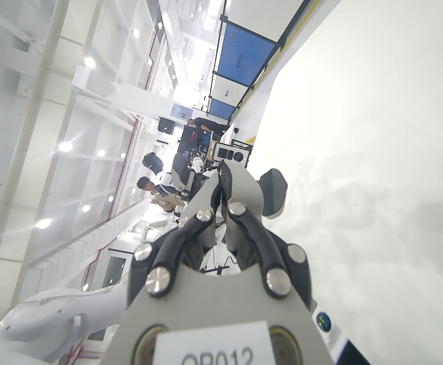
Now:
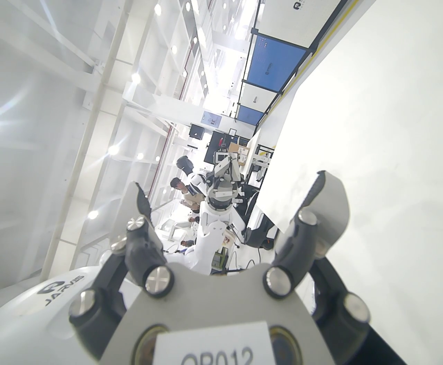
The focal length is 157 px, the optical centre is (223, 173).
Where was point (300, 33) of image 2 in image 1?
[269, 25]
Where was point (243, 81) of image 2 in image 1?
[213, 72]
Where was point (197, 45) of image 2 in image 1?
[162, 31]
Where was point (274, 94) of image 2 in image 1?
[245, 88]
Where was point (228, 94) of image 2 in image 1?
[199, 87]
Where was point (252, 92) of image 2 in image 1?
[223, 85]
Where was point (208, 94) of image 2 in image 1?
[178, 85]
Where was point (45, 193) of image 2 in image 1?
out of view
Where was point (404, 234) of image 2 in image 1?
out of view
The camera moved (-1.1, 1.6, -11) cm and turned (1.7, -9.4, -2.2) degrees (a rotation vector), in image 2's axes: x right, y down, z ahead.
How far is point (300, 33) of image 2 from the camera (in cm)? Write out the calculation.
In image 1: (269, 25)
Lens distortion: small
Without the rotation = (269, 25) rotated by (-1.7, 9.4, 2.2) degrees = (303, 27)
Disparity in y = 27 − 33 = -6 px, too small to triangulate
Depth ≈ 240.2 cm
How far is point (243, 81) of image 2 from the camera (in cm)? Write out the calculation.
In image 1: (213, 72)
Lens distortion: small
Without the rotation = (213, 72) rotated by (-1.7, 9.4, 2.2) degrees = (243, 78)
Disparity in y = 78 − 81 = -3 px, too small to triangulate
Depth ≈ 388.1 cm
